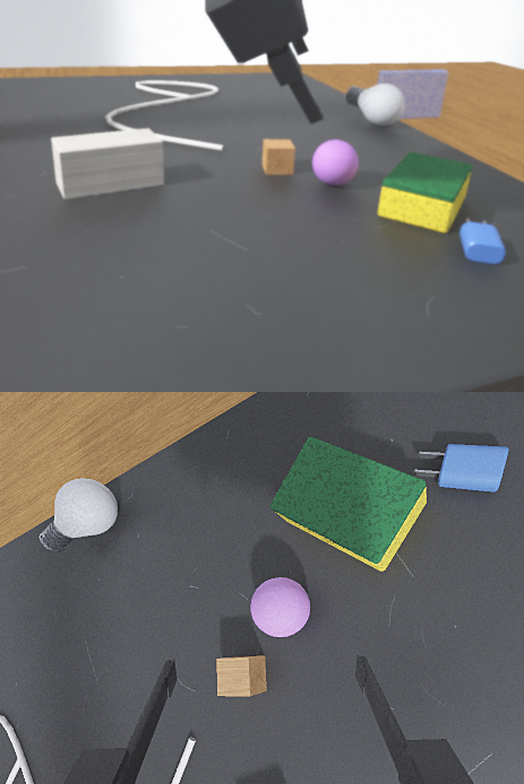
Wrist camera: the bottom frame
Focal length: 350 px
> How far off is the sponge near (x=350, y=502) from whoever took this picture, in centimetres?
22.6 cm
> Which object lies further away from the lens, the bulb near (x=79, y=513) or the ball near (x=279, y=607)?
the bulb
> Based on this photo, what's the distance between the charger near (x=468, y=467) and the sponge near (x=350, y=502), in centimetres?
7.5 cm
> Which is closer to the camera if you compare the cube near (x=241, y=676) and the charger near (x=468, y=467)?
the charger
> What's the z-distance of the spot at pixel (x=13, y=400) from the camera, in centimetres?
197.7 cm
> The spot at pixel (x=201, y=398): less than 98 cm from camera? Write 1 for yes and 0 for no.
0
